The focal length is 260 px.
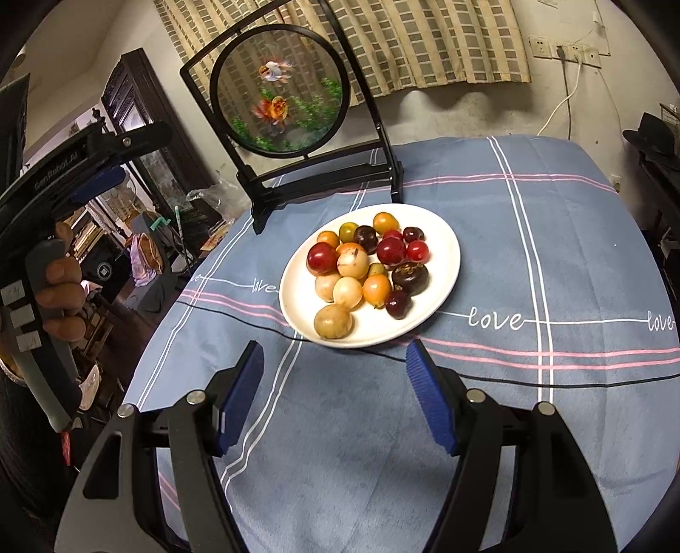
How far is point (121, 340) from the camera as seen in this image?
90.54 inches

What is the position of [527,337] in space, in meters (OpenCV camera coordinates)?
(0.200, 0.062, 0.216)

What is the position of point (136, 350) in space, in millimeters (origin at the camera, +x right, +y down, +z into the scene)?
(-2071, 755, 2040)

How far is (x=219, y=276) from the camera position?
529mm

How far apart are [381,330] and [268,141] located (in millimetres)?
451

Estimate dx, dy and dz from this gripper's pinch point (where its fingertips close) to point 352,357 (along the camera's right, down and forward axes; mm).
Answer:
(18, 57, 167)

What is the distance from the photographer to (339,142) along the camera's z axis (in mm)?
1122

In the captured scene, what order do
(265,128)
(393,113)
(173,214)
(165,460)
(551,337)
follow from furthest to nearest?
(173,214), (393,113), (265,128), (165,460), (551,337)

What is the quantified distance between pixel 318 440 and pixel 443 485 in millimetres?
140

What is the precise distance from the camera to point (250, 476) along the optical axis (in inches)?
8.96

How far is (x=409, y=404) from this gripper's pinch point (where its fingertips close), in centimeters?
15.6

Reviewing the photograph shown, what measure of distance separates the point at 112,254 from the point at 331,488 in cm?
498.2

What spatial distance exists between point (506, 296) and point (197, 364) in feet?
1.546

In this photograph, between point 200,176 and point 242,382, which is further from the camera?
point 200,176

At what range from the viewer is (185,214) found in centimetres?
159.6

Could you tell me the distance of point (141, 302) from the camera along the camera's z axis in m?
1.562

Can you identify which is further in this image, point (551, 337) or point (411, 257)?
point (411, 257)

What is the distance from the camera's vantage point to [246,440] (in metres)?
0.264

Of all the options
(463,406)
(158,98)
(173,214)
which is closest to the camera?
(463,406)

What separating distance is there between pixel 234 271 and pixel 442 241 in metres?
0.408

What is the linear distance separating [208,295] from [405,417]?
443 mm

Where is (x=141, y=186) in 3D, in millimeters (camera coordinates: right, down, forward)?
(-1551, -722, 1551)

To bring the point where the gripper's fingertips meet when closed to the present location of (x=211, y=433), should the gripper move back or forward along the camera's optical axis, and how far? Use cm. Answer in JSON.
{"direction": "back", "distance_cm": 6.4}

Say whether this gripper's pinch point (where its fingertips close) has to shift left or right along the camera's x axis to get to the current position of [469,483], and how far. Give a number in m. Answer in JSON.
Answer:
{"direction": "right", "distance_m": 0.031}

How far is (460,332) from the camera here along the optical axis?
260 millimetres

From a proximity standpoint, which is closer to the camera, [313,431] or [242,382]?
[242,382]

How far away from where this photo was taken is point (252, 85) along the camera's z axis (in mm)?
393
